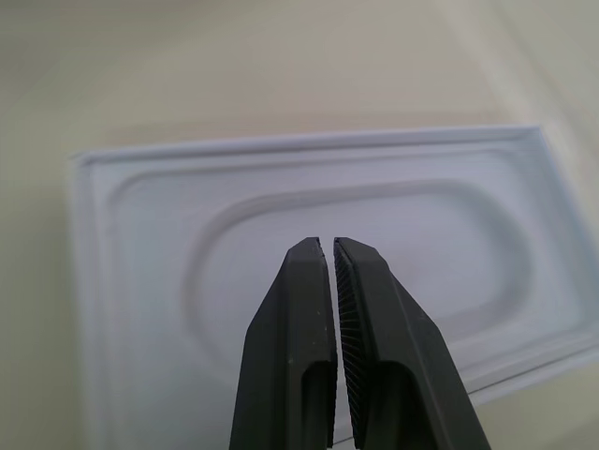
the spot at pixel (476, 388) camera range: 12.2 cm
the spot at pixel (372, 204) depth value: 13.4 cm
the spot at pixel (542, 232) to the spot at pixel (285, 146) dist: 11.2 cm
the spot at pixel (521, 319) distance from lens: 13.5 cm
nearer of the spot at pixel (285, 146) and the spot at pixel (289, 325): The spot at pixel (289, 325)
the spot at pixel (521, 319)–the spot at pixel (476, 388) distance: 3.3 cm
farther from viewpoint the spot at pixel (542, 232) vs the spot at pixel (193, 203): The spot at pixel (542, 232)
